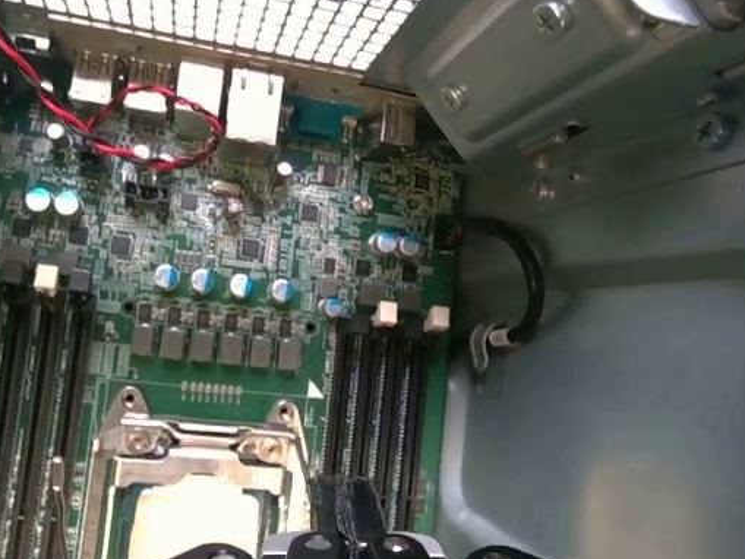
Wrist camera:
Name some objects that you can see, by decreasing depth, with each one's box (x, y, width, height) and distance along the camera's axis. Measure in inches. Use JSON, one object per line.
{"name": "metal screw", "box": [351, 193, 22, 22], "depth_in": 8.9}
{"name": "metal screw", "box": [256, 438, 28, 26], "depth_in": 8.2}
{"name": "metal screw", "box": [127, 432, 28, 22], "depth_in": 7.8}
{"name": "metal screw", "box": [531, 179, 24, 21], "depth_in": 7.1}
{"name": "black cable", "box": [461, 217, 83, 127], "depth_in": 7.1}
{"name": "metal screw", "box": [441, 85, 27, 28], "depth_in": 6.2}
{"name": "metal screw", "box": [694, 113, 39, 39], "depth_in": 4.8}
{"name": "metal screw", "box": [533, 0, 39, 40], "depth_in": 4.6}
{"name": "metal screw", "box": [383, 536, 27, 17], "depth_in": 4.2}

